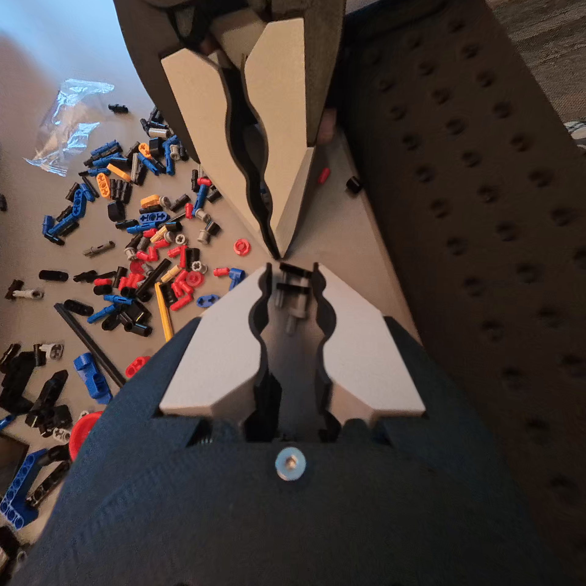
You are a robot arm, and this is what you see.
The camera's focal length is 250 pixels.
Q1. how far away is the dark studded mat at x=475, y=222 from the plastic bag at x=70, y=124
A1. 0.319 m

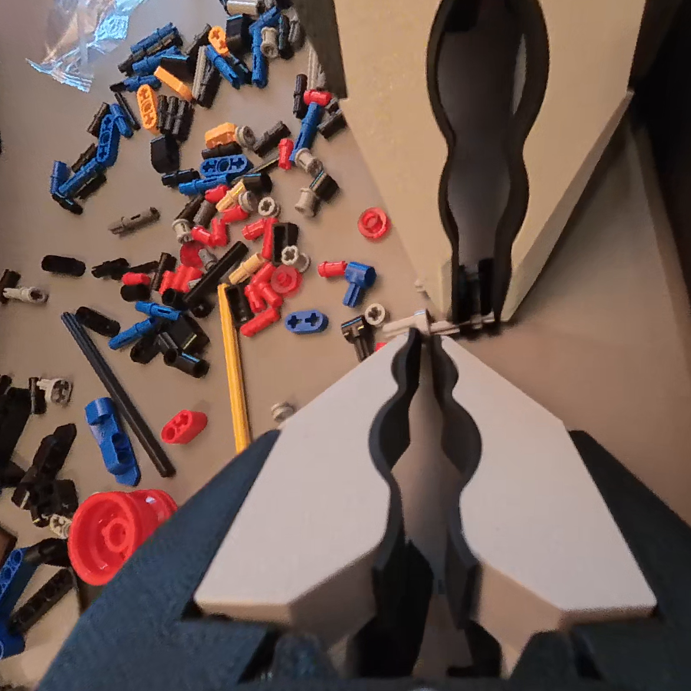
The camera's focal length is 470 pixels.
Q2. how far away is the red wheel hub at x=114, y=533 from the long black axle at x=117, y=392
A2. 0.056 m

